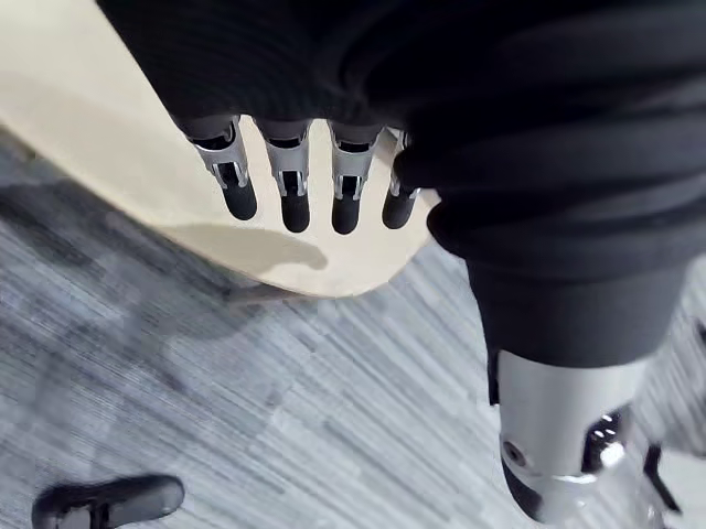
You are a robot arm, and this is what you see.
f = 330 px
Prompt: Who's farther from the camera here, the spot at pixel (152, 78) or the spot at pixel (51, 328)?
Response: The spot at pixel (51, 328)

Prompt: How much farther than the spot at pixel (70, 22) is the spot at pixel (466, 507) from the camera?
Response: About 67.0cm

Prompt: Let me know whether the spot at pixel (458, 397) is farther from the camera than 180cm.
Response: No

Prompt: Based on this photo, what's the distance between the spot at pixel (458, 397) and the spot at pixel (51, 328)?
Response: About 78.5cm

Prompt: Which of the two, the spot at pixel (29, 130) or the spot at pixel (136, 320), is further from the camera?
Response: The spot at pixel (136, 320)

Prompt: Quick check: how far is the spot at pixel (152, 78) from the spot at pixel (466, 507)?
Response: About 100.3cm

Prompt: I'm wondering how far the spot at pixel (29, 130) is from the spot at pixel (70, 22).
Response: About 5.1cm

